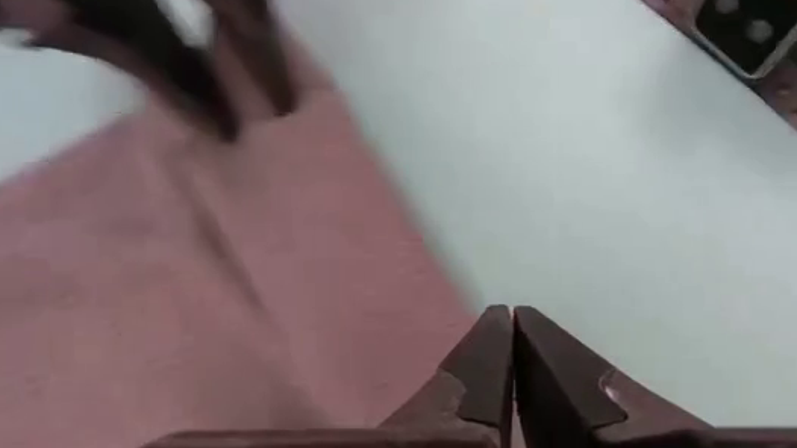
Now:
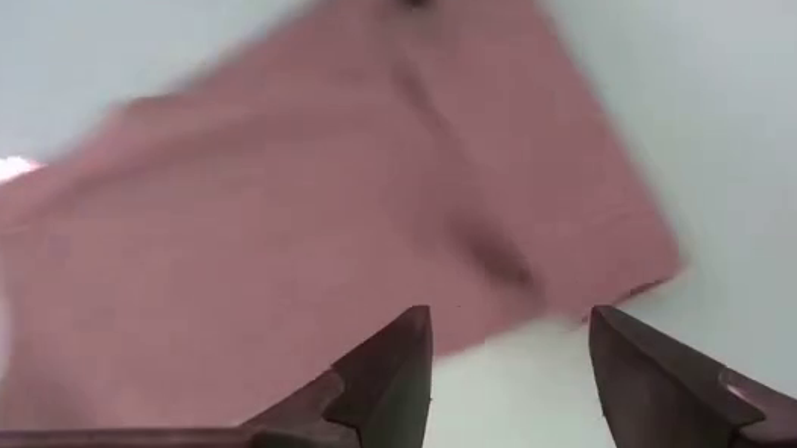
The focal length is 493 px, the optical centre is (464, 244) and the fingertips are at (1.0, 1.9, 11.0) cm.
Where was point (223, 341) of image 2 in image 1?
out of view
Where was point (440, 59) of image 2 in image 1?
[244, 202]
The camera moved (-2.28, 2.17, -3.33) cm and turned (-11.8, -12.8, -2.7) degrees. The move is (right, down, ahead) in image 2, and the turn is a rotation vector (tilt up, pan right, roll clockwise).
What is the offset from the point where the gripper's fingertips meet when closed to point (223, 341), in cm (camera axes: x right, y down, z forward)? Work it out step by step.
In image 1: out of view, so can't triangulate
Depth by eye ≈ 27.8 cm
Right of the camera = (x − centre x) × depth ÷ focal length = (223 − 464) × 27.8 ÷ 493 = -13.6 cm
Down from the camera = (y − centre y) × depth ÷ focal length = (341 − 244) × 27.8 ÷ 493 = 5.5 cm
Offset = (right, down, depth) − fingertips = (-13.6, 5.5, 27.8) − (1.0, 1.9, 11.0) = (-14.6, 3.6, 16.8) cm
Would closing now pinch that exact spot? no
